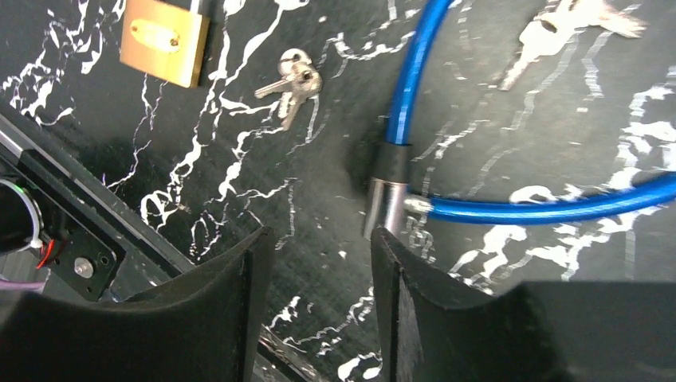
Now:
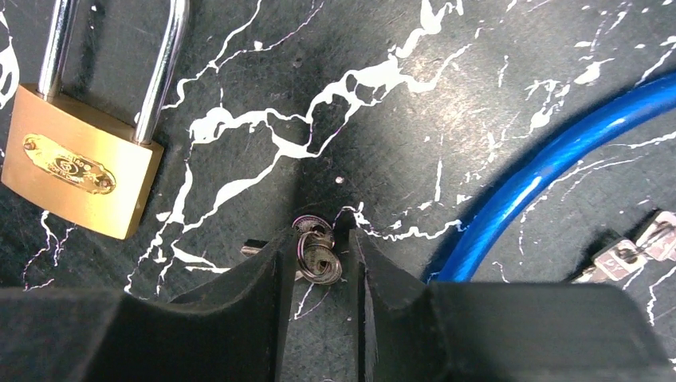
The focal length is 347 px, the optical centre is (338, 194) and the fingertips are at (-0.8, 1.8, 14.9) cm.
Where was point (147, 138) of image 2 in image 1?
[198, 11]
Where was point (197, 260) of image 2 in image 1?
[236, 106]
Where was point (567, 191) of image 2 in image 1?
out of view
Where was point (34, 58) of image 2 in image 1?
out of view
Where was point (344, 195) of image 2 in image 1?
[327, 30]
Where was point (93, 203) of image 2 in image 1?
[169, 60]
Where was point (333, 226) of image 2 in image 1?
[323, 56]
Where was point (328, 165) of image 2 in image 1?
[314, 9]
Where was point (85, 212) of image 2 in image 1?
[165, 68]
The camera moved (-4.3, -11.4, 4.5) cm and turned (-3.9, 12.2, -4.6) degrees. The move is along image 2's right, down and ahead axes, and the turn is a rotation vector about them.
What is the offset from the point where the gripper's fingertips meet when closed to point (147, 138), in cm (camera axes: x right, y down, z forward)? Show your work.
Match in image 1: (198, 11)
Lens distortion: small
Corrected for the turn = (198, 11) rotated by (3.9, -12.2, 4.6) degrees = (113, -61)
Shift in y = -61 − 138 = -199 px
Pixels from centre = -61 − 194 = -255 px
Depth = (focal length × move down − pixels from centre × move ahead) ÷ shift = (347 × (-11.4) − (-255) × 4.5) ÷ (-199) = (-3955.8 − (-1147.5)) ÷ (-199) = -2808.3 ÷ (-199) = 14.1 cm
Right of the camera = (x − centre x) × depth ÷ focal length = (147 − 338) × 14.1 ÷ 347 = -7.8 cm
Down from the camera = (y − centre y) × depth ÷ focal length = (138 − 194) × 14.1 ÷ 347 = -2.3 cm
Offset = (right, down, depth) − fingertips = (-7.8, -2.3, 14.1) − (-0.8, 1.8, 14.9) = (-7.0, -4.1, -0.8) cm
Between the fingers? no
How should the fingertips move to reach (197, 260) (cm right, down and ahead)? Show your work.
Match in image 1: (236, 106)
Lens distortion: small
Corrected for the turn = (236, 106) rotated by (3.9, -12.2, 4.6) degrees = (155, 59)
Shift in y = 59 − 260 = -201 px
Pixels from centre = 59 − 194 = -135 px
Depth = (focal length × move down − pixels from centre × move ahead) ÷ shift = (347 × (-11.4) − (-135) × 4.5) ÷ (-201) = (-3955.8 − (-607.5)) ÷ (-201) = -3348.3 ÷ (-201) = 16.7 cm
Right of the camera = (x − centre x) × depth ÷ focal length = (197 − 338) × 16.7 ÷ 347 = -6.8 cm
Down from the camera = (y − centre y) × depth ÷ focal length = (260 − 194) × 16.7 ÷ 347 = 3.2 cm
Offset = (right, down, depth) − fingertips = (-6.8, 3.2, 16.7) − (-0.8, 1.8, 14.9) = (-6.0, 1.4, 1.8) cm
Between the fingers? no
